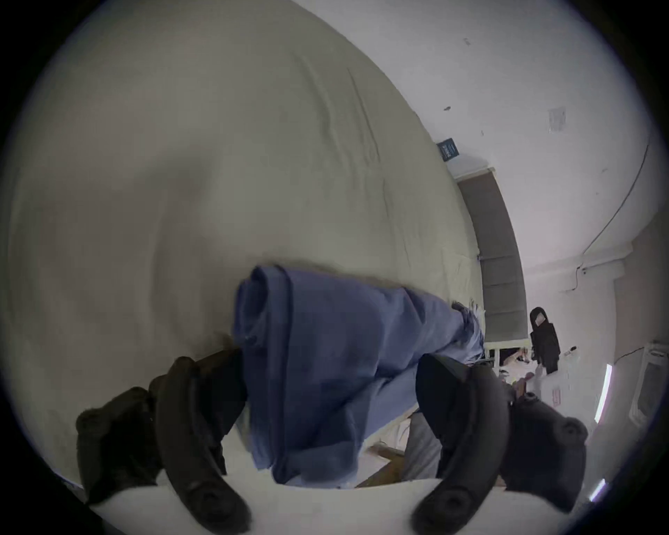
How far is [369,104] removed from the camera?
0.868ft

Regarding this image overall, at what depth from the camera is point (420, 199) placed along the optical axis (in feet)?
1.09

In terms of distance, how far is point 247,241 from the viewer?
9.7 cm

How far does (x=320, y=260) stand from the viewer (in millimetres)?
133

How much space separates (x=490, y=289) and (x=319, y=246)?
1186 millimetres

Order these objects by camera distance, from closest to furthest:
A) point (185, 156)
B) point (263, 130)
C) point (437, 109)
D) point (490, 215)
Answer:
point (185, 156)
point (263, 130)
point (437, 109)
point (490, 215)

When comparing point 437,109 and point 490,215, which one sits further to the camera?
point 490,215

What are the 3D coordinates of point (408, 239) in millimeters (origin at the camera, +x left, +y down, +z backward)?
(-98, -39, -249)

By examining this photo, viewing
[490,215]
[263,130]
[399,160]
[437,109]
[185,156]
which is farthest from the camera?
[490,215]

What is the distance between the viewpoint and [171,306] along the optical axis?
6.5 centimetres

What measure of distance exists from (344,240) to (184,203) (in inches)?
4.46

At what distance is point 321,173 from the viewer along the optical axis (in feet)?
0.47

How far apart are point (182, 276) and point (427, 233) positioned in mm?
351

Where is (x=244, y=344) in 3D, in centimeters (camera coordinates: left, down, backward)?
(4.4, 3.7, -8.5)

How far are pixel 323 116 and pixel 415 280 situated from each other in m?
0.22

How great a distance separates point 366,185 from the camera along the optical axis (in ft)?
0.63

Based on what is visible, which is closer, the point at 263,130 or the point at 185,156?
the point at 185,156

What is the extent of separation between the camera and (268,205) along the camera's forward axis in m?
0.11

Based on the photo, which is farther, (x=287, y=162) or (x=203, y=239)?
(x=287, y=162)

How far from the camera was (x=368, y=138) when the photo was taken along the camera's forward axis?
22.1 cm

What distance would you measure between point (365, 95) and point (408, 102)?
790mm

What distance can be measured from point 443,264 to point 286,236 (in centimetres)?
37.6

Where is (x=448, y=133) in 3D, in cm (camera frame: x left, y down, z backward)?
(-68.0, -81.2, -87.7)
